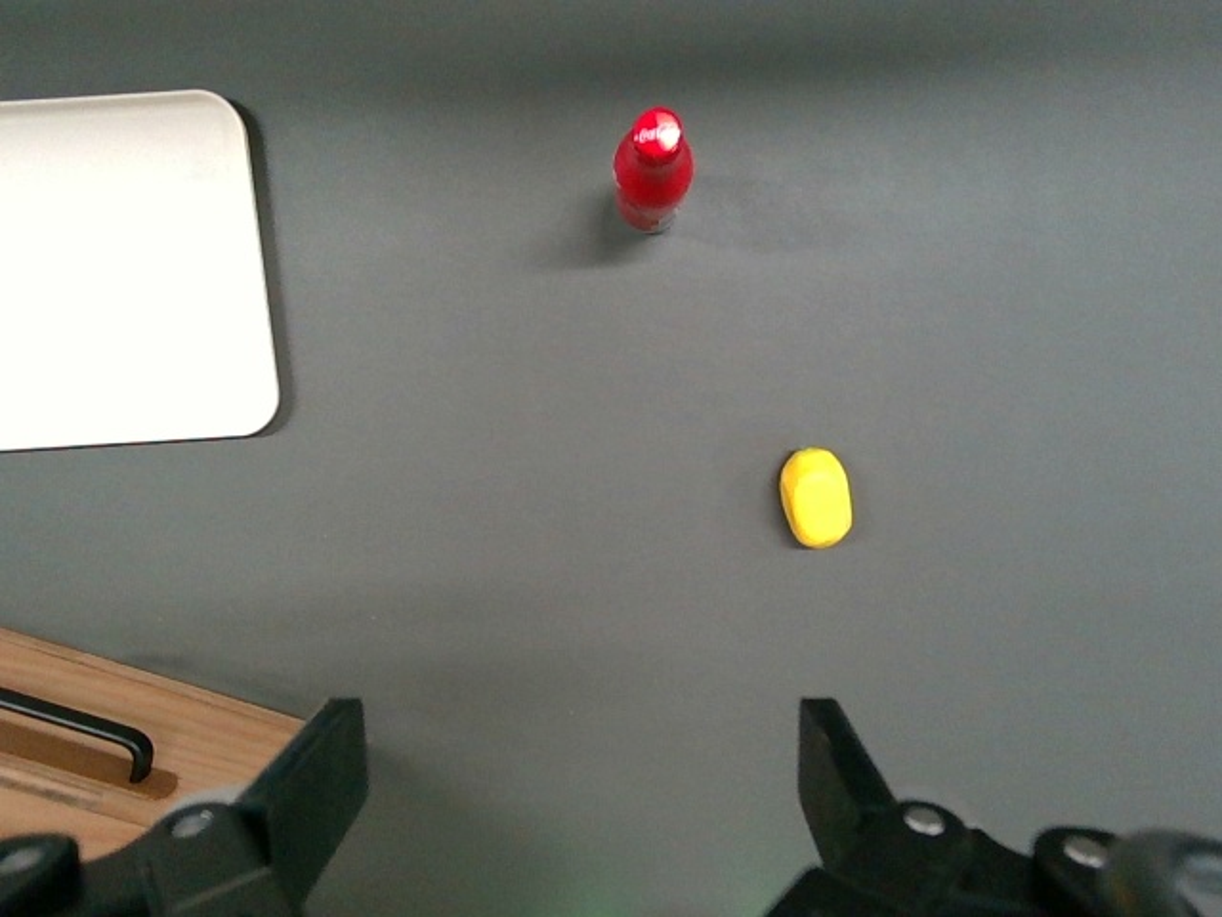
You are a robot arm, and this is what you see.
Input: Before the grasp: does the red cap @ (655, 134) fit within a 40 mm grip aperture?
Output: Yes.
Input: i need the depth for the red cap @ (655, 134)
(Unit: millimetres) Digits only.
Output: 408
